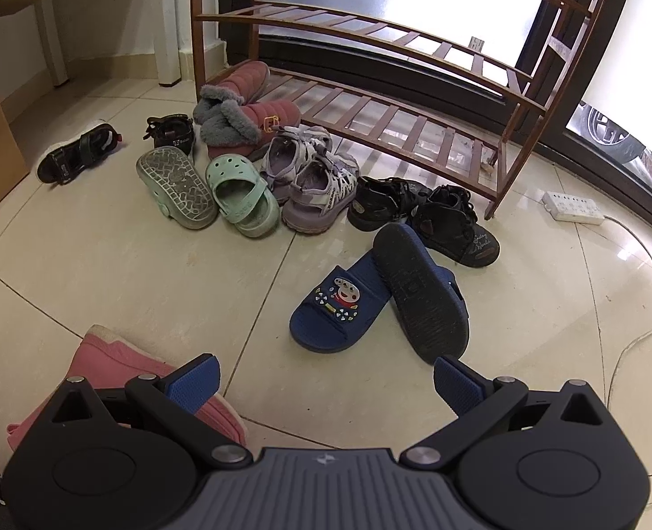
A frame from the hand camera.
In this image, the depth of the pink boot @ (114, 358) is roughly 12in.
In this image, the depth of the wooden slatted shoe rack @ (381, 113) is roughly 27in.
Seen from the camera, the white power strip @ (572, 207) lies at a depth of 25in.
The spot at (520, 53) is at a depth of 24in.
